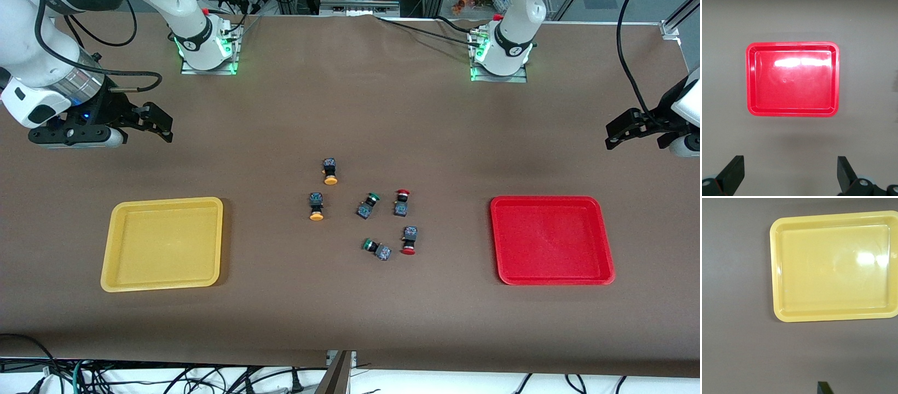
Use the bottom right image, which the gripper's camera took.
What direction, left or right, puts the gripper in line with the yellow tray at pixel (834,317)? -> Right, as far as I can tell.
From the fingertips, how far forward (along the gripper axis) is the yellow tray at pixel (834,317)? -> Roughly 14.3 inches ahead of the tips.
